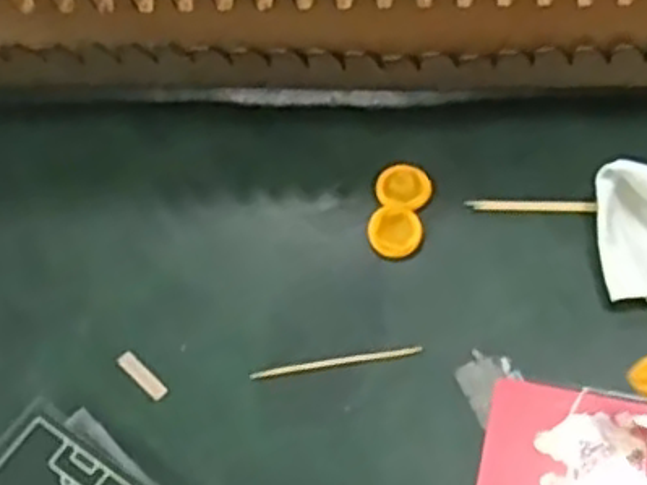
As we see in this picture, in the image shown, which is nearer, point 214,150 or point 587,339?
point 587,339

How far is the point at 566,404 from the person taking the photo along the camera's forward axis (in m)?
0.325

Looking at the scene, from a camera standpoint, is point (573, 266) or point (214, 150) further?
point (214, 150)

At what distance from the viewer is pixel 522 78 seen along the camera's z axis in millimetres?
349

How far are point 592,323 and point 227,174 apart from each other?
0.155 m

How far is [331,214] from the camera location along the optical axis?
369mm

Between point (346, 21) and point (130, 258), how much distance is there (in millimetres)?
125

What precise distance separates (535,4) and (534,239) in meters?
0.089

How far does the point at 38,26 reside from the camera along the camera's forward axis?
354 millimetres

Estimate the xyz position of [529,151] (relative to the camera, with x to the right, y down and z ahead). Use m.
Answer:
(0.083, -0.037, 0.368)

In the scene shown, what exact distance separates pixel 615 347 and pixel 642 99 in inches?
4.36

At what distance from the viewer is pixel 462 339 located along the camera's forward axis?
34.1cm

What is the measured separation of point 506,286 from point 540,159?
5.5cm

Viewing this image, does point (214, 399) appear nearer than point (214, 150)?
Yes

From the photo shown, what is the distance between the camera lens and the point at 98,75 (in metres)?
0.378

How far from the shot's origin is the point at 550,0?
319 mm

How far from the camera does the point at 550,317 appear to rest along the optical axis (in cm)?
34.1

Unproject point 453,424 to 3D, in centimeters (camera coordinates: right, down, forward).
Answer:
(4.7, 6.4, 32.8)

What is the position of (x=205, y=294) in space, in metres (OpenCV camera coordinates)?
(-0.043, 0.019, 0.366)

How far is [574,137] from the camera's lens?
0.367 m

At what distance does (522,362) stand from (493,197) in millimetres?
67
